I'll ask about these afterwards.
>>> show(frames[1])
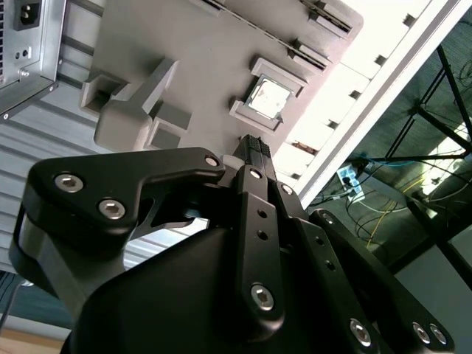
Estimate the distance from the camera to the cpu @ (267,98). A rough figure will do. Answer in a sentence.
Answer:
The cpu @ (267,98) has a depth from the camera of 30 cm.
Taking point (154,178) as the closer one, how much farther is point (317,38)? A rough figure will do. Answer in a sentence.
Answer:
The camera's distance to point (317,38) is greater than its distance to point (154,178) by 18 cm.
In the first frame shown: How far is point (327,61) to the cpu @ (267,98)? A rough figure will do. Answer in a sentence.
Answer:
distance from point (327,61) to the cpu @ (267,98) is roughly 7 cm
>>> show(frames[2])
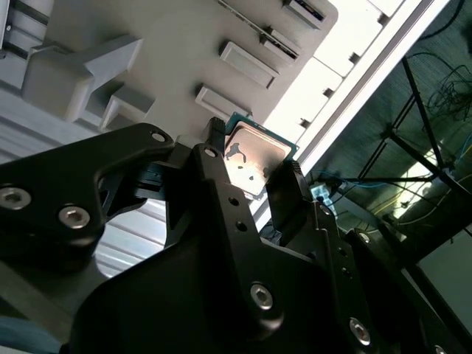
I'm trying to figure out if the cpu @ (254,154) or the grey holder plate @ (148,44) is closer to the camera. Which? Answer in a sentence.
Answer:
Between the cpu @ (254,154) and the grey holder plate @ (148,44), the one more in the foreground is the cpu.
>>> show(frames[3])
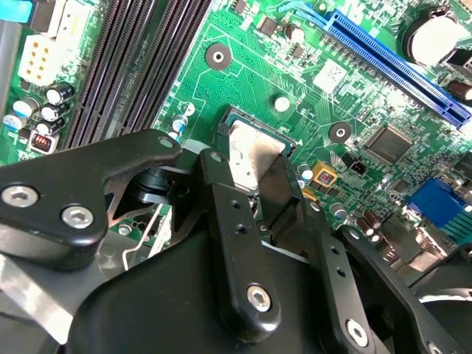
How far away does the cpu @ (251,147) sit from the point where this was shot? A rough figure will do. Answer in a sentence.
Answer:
The z-distance from the camera to the cpu @ (251,147) is 15 cm.
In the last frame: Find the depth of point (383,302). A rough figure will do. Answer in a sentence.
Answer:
From where the picture was taken, point (383,302) is about 10 cm away.
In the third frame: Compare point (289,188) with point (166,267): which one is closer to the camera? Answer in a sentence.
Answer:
Looking at point (289,188) and point (166,267), the camera sits closer to point (166,267).
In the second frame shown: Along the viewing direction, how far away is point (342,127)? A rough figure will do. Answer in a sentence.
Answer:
Point (342,127) appears at a camera distance of 32 cm.
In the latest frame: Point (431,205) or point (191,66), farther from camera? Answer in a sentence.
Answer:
Of point (431,205) and point (191,66), the more remote from the camera is point (431,205).
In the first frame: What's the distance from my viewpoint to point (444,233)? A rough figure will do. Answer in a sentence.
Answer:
Seen from the camera, point (444,233) lies at a depth of 120 cm.
